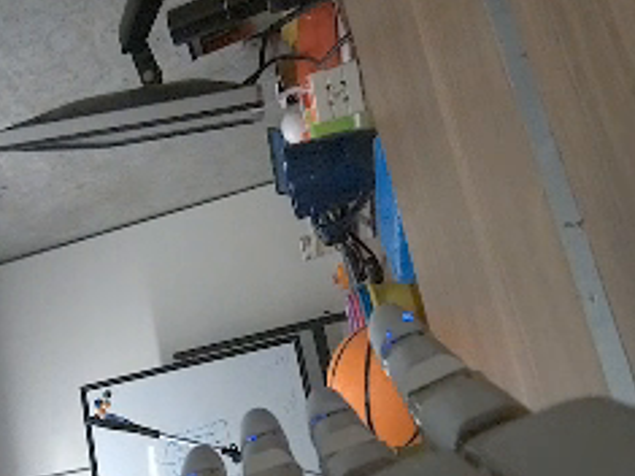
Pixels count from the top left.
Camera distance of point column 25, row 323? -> Roughly 232.5 cm.
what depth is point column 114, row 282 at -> Close to 238.8 cm.
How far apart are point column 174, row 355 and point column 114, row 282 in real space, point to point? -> ~39.0 cm
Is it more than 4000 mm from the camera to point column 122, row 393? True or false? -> False.
